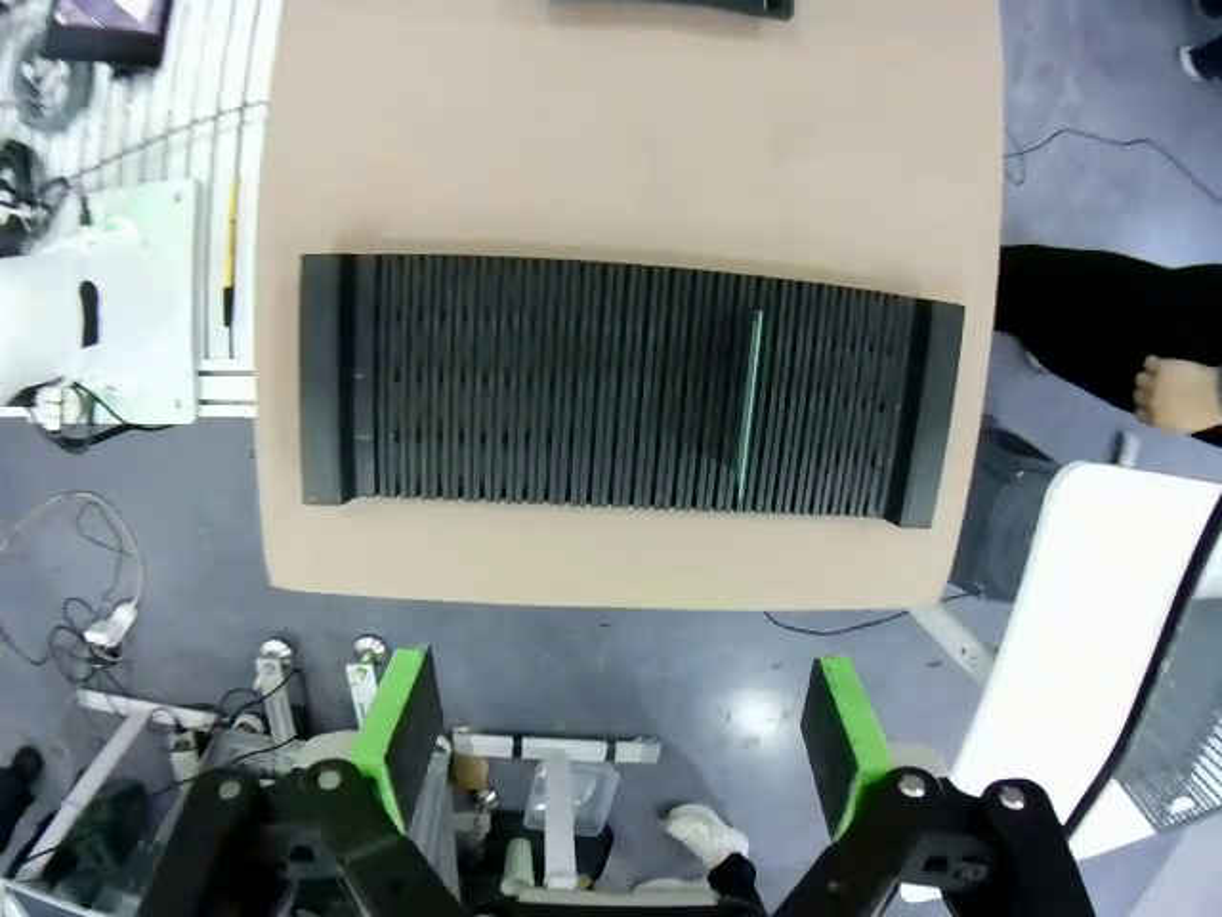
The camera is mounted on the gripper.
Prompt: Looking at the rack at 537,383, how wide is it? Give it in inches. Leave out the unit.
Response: 6.9

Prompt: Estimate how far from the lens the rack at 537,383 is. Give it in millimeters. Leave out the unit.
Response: 477

